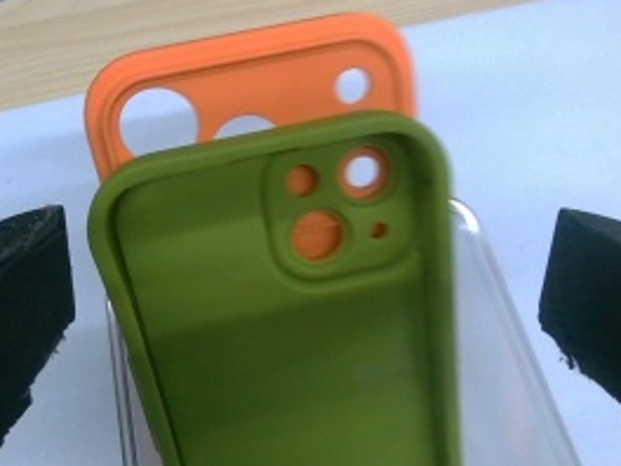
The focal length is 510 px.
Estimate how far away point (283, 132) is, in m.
0.107
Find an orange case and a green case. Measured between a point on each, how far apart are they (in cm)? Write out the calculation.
Orange case: at (262, 71), depth ~ 11.5 cm
Green case: at (269, 236), depth ~ 11.5 cm
Difference across the image ~ 3.7 cm
Depth difference = 11.5 - 11.5 = 0.0 cm
Total distance = sqrt(difference across the image**2 + depth difference**2) = sqrt(3.7**2 + 0.0**2) = 3.7 cm
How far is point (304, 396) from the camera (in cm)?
12.7
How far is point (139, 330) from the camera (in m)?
0.115
